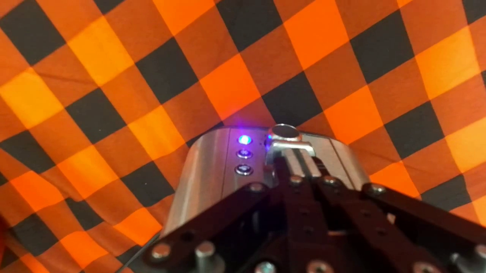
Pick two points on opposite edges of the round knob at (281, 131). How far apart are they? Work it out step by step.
Real size ~ 2.1 cm
Opposite edges: (268, 131), (300, 133)
Apparent size = sqrt((300 - 268)**2 + (133 - 131)**2) = 32 px
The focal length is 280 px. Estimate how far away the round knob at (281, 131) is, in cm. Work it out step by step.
Depth = focal length * real size / apparent size = 280 * 2.1 / 32 = 18.4 cm
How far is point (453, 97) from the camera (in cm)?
23.0
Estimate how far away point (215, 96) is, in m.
0.24
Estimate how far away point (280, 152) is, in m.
0.17
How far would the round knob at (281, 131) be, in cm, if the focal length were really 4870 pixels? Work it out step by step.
Depth = focal length * real size / apparent size = 4870 * 2.1 / 32 = 319.6 cm
